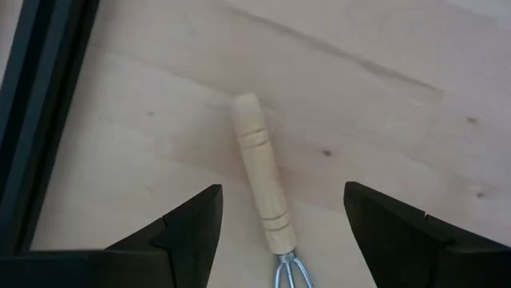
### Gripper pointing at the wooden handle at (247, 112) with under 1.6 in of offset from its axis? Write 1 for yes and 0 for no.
1

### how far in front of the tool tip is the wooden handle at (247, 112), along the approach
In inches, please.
1.9 in

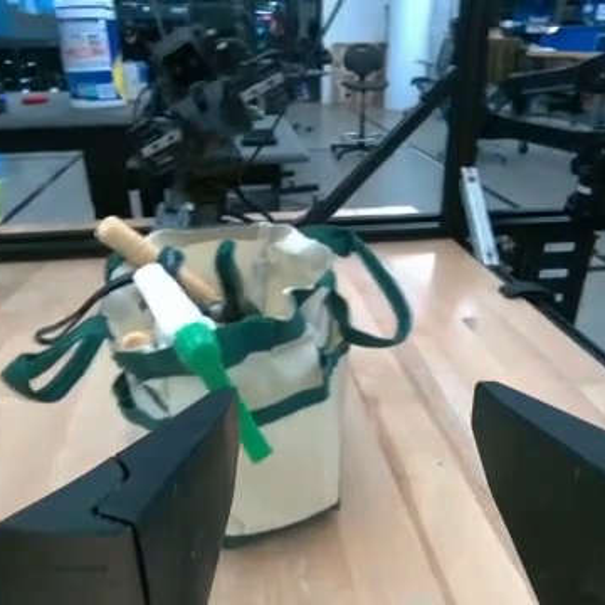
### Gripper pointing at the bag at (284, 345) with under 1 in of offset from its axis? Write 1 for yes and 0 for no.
0

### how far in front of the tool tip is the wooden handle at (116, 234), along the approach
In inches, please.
9.3 in

